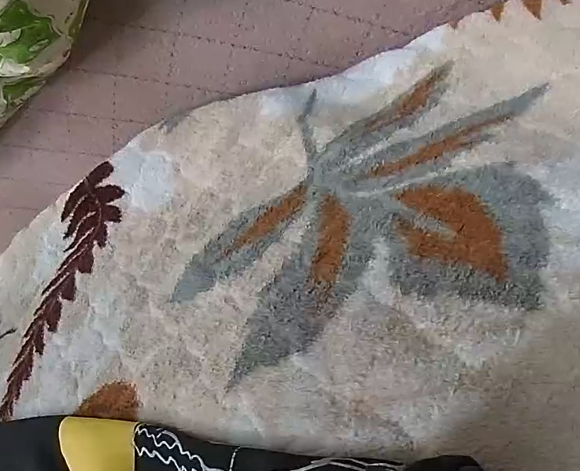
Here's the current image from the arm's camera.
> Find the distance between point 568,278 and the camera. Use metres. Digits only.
0.129
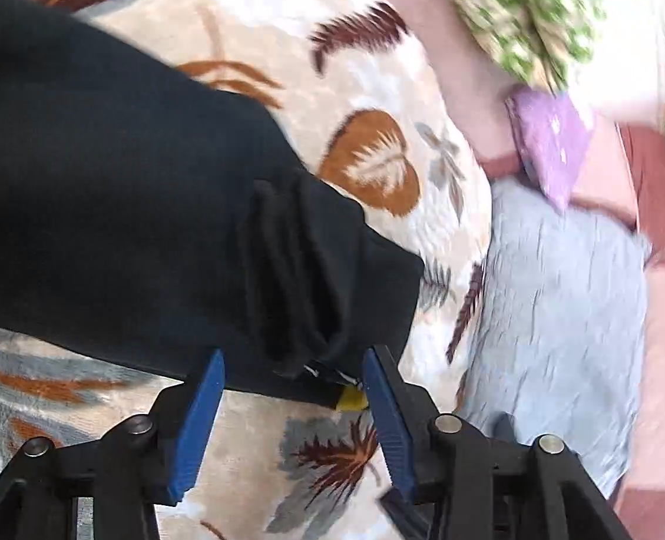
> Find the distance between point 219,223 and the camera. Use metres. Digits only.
0.160
